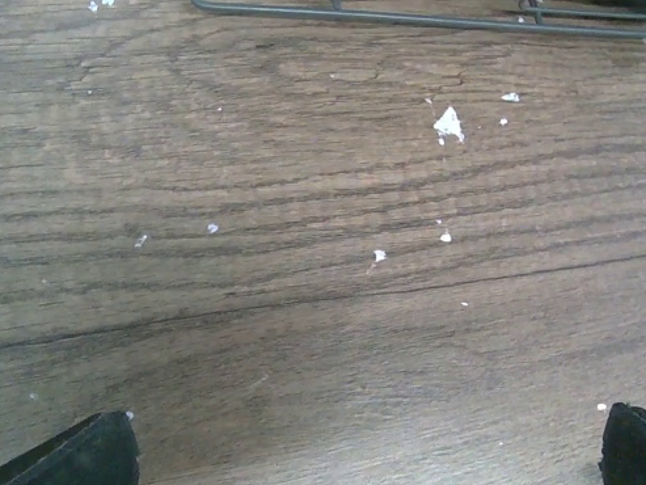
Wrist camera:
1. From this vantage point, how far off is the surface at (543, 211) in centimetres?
Roughly 24.1 cm.
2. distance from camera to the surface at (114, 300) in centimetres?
Looks like 18.9 cm.
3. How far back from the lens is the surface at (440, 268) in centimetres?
I'd say 22.0 cm.
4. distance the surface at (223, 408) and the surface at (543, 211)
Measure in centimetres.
Best guess: 17.0 cm.
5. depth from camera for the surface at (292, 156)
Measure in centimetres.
About 22.2 cm from the camera.
